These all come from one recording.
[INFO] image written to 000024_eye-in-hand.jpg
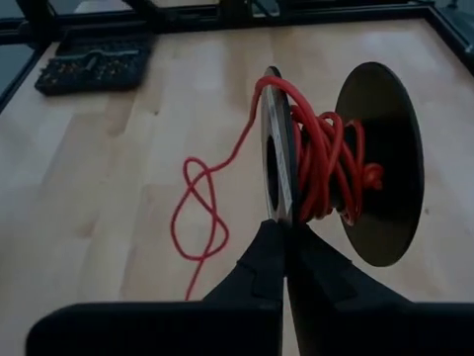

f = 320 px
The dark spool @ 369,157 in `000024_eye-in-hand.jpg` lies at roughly 108 mm from the camera.
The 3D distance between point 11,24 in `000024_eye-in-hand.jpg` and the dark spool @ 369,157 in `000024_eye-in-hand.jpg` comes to 785 mm.
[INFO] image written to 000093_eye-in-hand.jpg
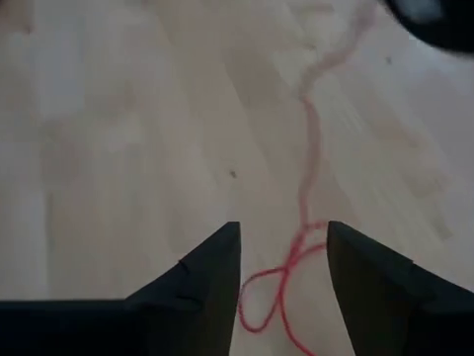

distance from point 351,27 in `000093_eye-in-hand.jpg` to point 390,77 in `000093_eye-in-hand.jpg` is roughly 71 mm
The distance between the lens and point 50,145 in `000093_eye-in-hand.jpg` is 277 mm.
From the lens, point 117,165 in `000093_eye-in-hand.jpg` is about 260 mm away.
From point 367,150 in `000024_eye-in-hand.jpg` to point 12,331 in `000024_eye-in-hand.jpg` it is 330 mm.
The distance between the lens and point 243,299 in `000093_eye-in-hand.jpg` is 203 mm.
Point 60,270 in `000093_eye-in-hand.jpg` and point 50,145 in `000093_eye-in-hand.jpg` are 111 mm apart.
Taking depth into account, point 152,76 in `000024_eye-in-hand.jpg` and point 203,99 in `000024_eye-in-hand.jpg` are 111 mm apart.
